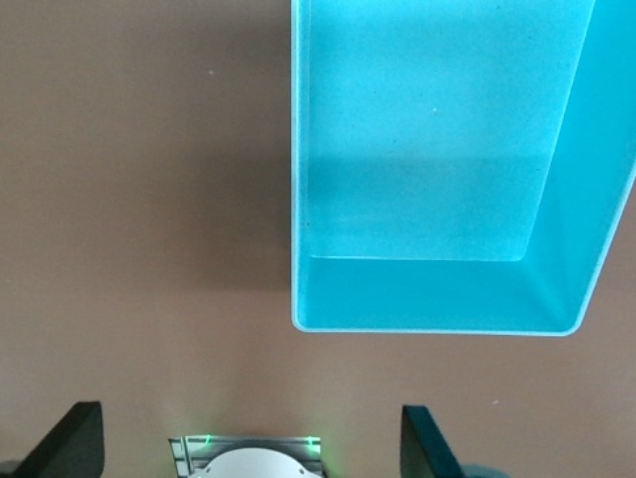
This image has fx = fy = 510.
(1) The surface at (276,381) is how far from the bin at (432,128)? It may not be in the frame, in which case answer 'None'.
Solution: 34 centimeters
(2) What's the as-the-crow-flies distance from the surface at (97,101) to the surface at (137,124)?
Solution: 4 centimeters
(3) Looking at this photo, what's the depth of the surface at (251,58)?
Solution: 41 centimeters
